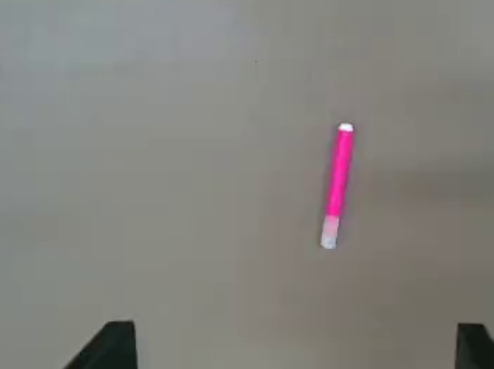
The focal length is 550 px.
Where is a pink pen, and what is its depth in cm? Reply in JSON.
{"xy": [343, 154], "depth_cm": 55.5}
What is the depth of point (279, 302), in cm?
59.3
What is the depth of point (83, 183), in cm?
56.6
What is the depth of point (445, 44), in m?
0.548
